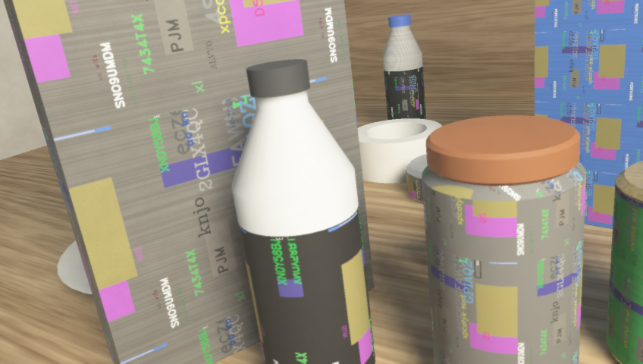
Now determine: pixel <587, 84> or the bottle located at <403, 72>, which is farther from the camera?
[A] the bottle located at <403, 72>
[B] pixel <587, 84>
Answer:
[A]
Estimate depth: pixel <196, 327>.
[A] 24.8 inches
[B] 13.8 inches
Answer:
[B]
Along the viewing direction, how far away is the jar located at <505, 240>?
[A] 19.3 inches
[B] 4.9 inches
[C] 38.1 inches
[D] 9.8 inches
Answer:
[D]
Does the camera see pixel <288, 172> at a greater distance than pixel <491, 89>?
[A] Yes
[B] No
Answer:
[B]
Tell me the distance between the camera and pixel <622, 190>.
[A] 6.4 inches
[B] 3.7 inches
[C] 11.2 inches
Answer:
[C]
Let me know the depth of pixel <336, 354>.
[A] 22.7 inches
[B] 5.7 inches
[C] 11.4 inches
Answer:
[C]
From the camera, how far is pixel <67, 0>?
[A] 10.7 inches
[B] 5.0 inches
[C] 22.9 inches
Answer:
[A]
